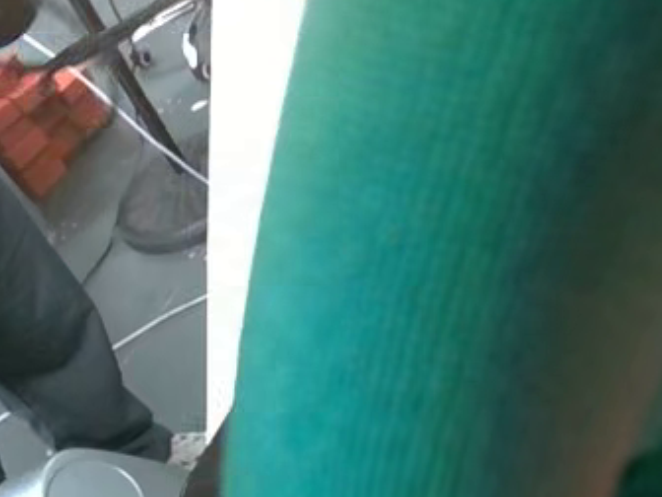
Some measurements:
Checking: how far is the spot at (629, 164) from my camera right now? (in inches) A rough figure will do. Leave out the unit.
2
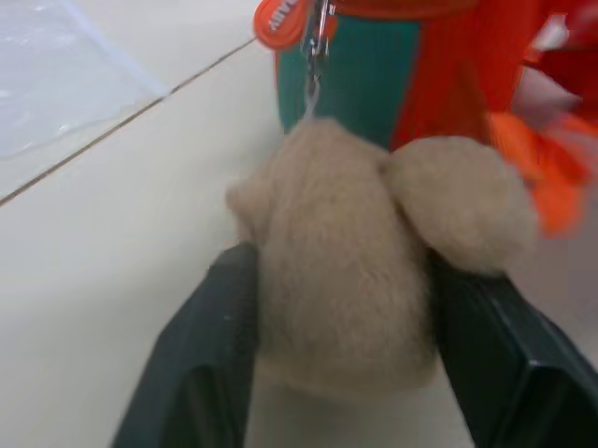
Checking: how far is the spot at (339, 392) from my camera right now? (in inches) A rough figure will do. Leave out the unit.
3
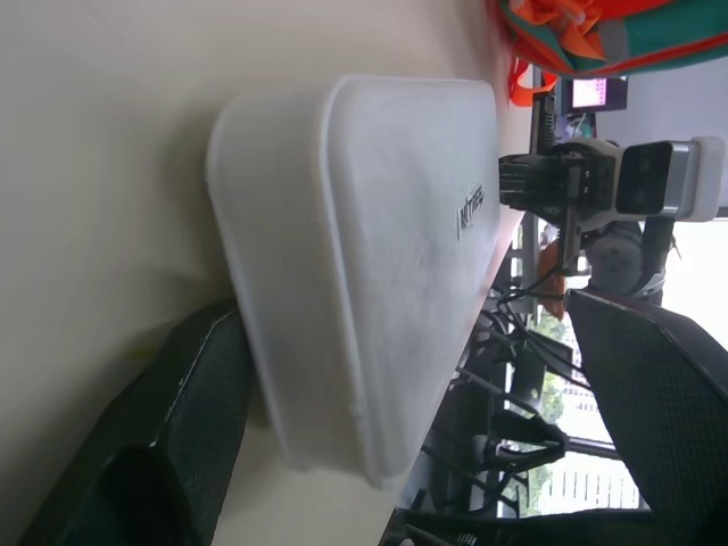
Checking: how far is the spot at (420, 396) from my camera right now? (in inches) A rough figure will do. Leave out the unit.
4
